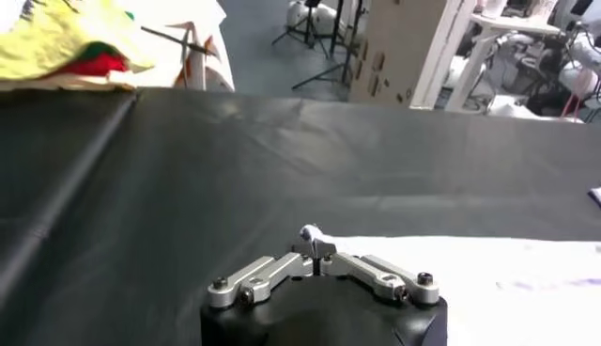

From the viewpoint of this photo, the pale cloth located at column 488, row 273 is 24.1 cm away.
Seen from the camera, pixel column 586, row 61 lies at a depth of 140.3 cm.
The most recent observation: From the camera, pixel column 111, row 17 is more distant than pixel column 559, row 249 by 13.6 cm.
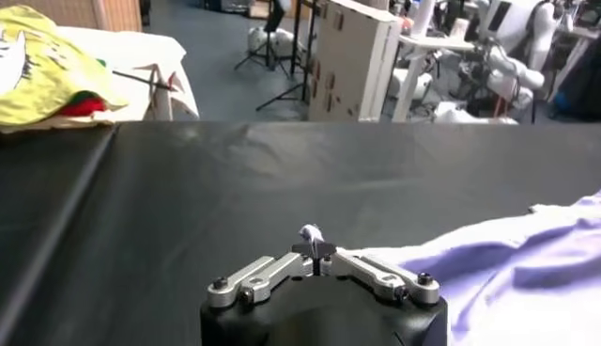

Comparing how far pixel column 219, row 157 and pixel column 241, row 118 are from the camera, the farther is pixel column 241, row 118.
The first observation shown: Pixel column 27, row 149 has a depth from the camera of 28.0 cm.
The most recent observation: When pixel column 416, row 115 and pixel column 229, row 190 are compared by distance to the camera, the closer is pixel column 229, row 190.
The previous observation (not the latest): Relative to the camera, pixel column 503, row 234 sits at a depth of 28.1 cm.
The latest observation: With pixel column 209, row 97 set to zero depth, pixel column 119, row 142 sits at -210.2 cm.
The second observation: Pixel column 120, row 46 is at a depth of 80.2 cm.
